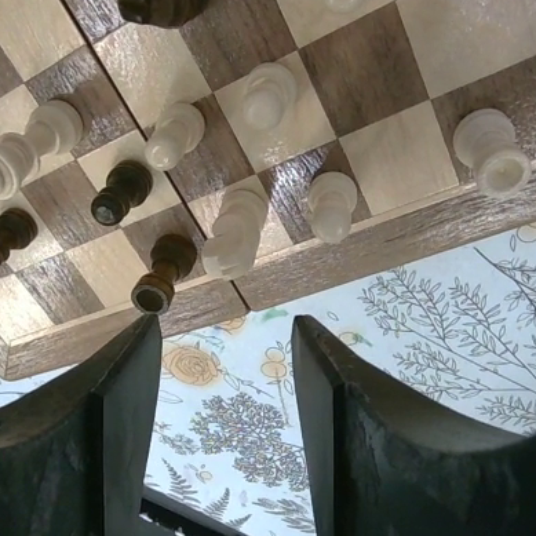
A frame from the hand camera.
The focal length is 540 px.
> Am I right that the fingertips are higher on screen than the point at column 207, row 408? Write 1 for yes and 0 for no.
1.
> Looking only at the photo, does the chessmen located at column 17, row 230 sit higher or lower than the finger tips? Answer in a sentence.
In the photo, the chessmen located at column 17, row 230 appears higher than the finger tips.
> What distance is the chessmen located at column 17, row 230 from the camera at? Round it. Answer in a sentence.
From the viewpoint of this photo, the chessmen located at column 17, row 230 is 21 cm away.
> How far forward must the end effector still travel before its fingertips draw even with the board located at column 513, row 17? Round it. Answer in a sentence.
Moving straight along its axis, the tool tip reaches the level of the board after 6 cm.
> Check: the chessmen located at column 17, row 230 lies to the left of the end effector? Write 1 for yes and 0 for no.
1
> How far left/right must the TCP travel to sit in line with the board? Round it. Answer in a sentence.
Laterally, the board lies away from the gripper tips by 8 cm right.
